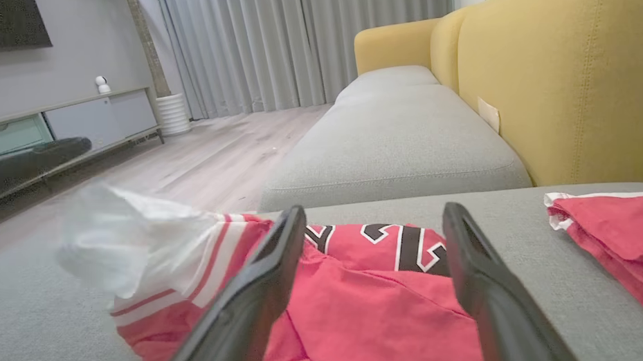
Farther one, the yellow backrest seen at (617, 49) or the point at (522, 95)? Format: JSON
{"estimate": "point at (522, 95)"}
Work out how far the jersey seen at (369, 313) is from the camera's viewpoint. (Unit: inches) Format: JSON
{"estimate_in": 7.2}
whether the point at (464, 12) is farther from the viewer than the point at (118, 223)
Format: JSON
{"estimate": true}
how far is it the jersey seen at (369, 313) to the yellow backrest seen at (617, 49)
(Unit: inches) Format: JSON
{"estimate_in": 21.0}
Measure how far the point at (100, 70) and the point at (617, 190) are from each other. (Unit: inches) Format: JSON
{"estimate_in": 142.3}
